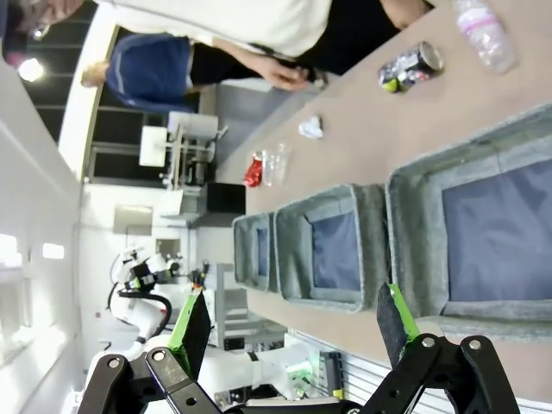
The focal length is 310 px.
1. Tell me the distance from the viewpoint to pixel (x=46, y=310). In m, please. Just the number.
2.982
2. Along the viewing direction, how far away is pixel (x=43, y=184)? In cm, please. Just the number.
311.4
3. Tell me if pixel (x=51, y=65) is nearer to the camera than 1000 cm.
yes
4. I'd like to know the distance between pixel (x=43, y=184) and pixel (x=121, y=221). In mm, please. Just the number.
2224
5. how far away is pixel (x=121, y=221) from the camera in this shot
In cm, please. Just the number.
528.1
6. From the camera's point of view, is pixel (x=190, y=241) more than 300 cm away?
yes
